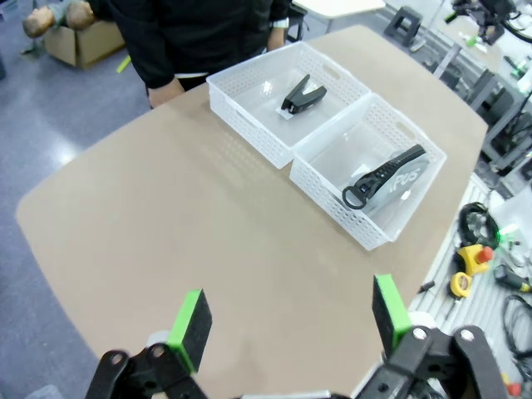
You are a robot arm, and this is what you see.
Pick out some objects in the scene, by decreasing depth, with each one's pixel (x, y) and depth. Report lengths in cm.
black stool: [405, 25]; 285.1 cm
cardboard box: [82, 49]; 164.5 cm
black cable coil: [469, 237]; 72.8 cm
black handheld tool: [504, 275]; 66.5 cm
white plastic basket: [371, 131]; 64.9 cm
yellow tape measure: [460, 283]; 62.4 cm
white plastic basket: [248, 96]; 61.5 cm
black handheld tool: [297, 101]; 60.0 cm
black handheld tool: [396, 176]; 49.4 cm

